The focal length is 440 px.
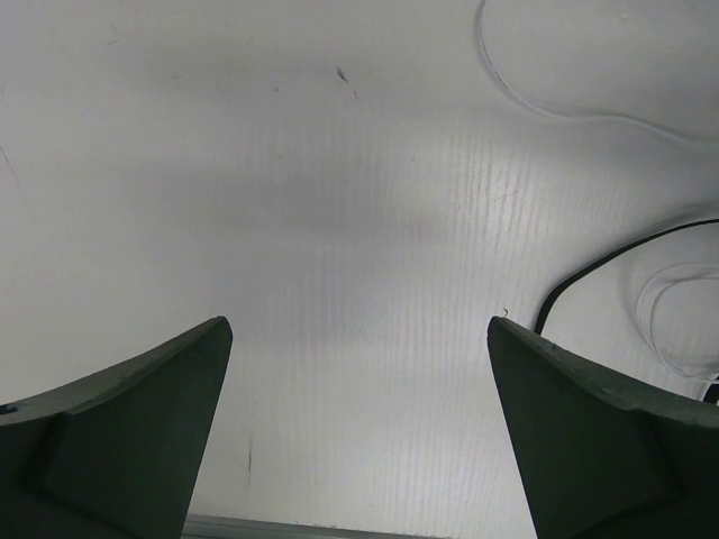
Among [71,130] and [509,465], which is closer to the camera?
[71,130]

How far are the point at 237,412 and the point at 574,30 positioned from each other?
0.900ft

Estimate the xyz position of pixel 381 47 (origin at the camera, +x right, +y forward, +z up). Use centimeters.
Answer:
(1.7, 21.3, 11.6)

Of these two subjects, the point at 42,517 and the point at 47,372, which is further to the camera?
the point at 47,372

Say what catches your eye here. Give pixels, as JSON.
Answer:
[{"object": "black cable", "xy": [584, 270]}]

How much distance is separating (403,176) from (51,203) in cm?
19.4

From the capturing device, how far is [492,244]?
23.3 cm

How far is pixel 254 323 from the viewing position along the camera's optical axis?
254 millimetres

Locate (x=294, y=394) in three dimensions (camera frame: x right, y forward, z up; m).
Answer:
(-0.031, 0.265, -0.066)

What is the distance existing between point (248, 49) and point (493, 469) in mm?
274

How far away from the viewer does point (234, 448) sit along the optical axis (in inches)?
10.93

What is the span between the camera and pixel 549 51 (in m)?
0.21

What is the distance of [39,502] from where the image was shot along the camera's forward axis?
0.07m

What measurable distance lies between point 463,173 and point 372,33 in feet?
0.27

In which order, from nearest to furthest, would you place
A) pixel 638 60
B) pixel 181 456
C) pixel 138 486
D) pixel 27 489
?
pixel 27 489 < pixel 138 486 < pixel 181 456 < pixel 638 60

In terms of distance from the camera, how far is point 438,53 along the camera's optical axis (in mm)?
211

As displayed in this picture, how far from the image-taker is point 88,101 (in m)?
0.23

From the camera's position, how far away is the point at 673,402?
0.248 ft
